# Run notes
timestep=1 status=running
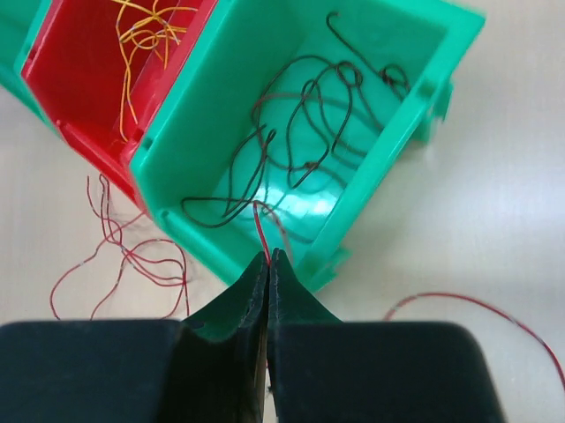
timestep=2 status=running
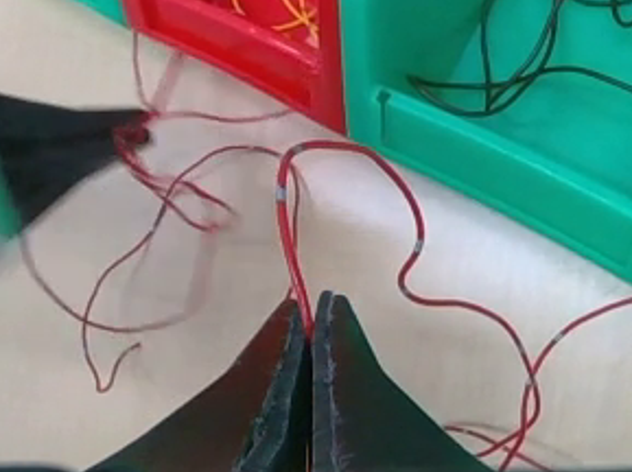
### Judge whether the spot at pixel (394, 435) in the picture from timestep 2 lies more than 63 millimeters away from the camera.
Yes.

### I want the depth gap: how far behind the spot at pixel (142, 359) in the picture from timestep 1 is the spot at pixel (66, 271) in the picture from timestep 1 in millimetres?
290 millimeters.

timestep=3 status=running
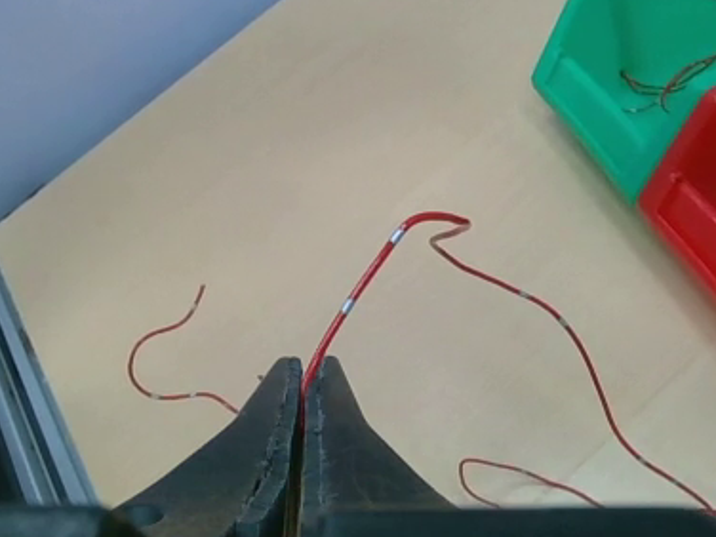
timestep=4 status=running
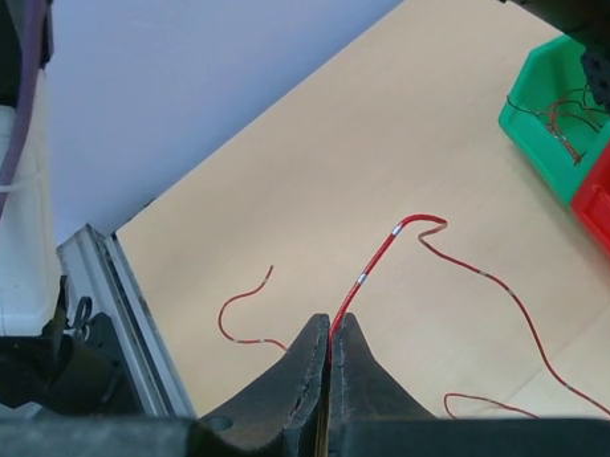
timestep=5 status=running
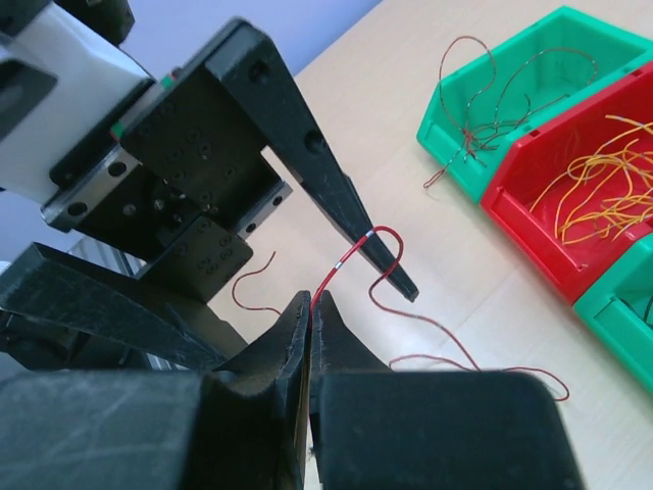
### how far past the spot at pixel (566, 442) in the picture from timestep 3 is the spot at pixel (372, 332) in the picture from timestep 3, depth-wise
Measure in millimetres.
81 millimeters.

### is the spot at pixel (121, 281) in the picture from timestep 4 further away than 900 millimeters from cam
No.

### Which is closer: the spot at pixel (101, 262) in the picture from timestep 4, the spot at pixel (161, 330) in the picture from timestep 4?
The spot at pixel (161, 330) in the picture from timestep 4.

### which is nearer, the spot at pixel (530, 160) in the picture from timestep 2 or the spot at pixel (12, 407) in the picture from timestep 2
The spot at pixel (530, 160) in the picture from timestep 2.

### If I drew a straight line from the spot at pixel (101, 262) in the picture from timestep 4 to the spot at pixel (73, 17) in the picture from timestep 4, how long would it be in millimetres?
281 millimeters.

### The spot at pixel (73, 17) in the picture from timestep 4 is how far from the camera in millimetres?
612 millimeters.

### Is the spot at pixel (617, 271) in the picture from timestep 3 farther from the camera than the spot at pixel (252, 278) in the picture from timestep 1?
Yes.

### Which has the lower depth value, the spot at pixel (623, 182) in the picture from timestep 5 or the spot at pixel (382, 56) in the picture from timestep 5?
The spot at pixel (623, 182) in the picture from timestep 5.

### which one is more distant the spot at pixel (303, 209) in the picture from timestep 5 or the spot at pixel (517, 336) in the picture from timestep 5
The spot at pixel (303, 209) in the picture from timestep 5.

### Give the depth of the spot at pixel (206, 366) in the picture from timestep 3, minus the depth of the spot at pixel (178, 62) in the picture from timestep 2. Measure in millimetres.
71 millimeters.

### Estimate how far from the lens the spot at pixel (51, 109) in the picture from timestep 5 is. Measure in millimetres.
126 millimeters.

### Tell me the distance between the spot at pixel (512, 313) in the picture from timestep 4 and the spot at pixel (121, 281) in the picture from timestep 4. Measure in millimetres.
448 millimeters.

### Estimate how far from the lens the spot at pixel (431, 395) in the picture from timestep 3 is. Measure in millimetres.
385 millimeters.

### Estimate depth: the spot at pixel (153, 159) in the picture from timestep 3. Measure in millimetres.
621 millimeters.

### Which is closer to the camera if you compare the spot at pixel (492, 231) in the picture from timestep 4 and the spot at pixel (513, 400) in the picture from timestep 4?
The spot at pixel (513, 400) in the picture from timestep 4.

